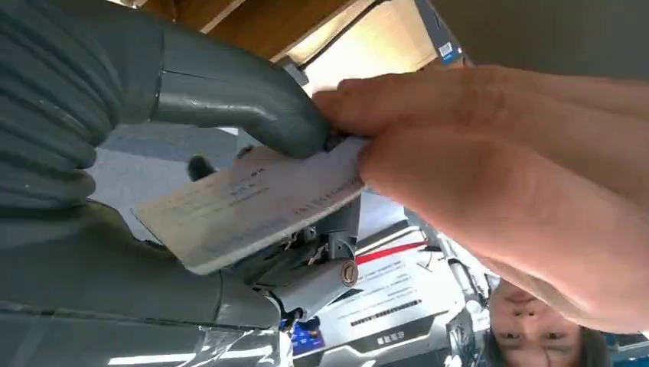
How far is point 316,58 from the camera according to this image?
427mm

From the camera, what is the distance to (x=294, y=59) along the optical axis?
0.410 m

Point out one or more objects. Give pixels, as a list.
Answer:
- pale printed rectangular card [252,202]
